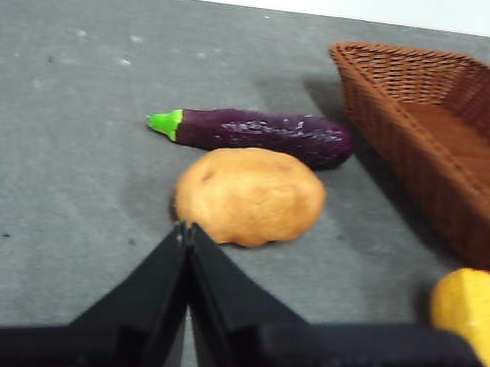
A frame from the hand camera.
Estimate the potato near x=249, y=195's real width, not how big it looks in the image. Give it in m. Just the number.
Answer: 0.062
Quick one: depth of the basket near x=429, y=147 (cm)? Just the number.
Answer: 32.0
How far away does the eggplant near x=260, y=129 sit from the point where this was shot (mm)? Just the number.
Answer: 364
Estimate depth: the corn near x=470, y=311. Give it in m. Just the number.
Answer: 0.234
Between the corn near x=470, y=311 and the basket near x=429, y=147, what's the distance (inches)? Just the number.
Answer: 4.8
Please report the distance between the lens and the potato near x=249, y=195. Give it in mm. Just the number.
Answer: 265
